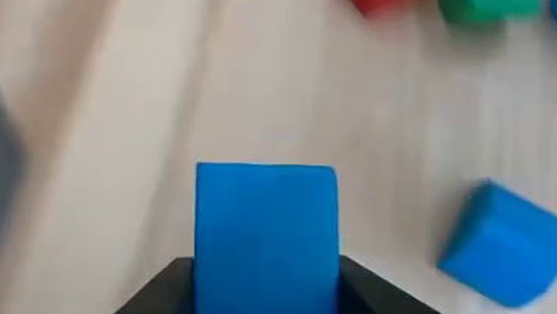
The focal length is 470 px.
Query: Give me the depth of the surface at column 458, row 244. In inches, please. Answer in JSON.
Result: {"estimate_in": 6.7}
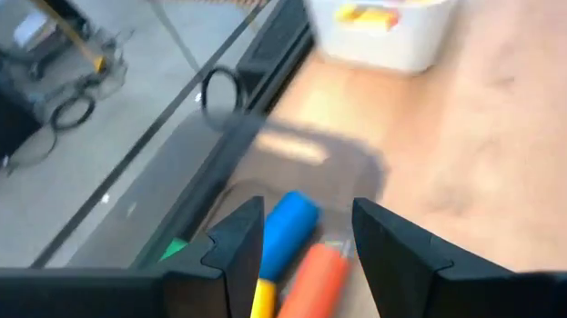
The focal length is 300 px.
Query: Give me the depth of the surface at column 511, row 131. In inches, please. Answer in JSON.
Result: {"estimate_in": 9.5}
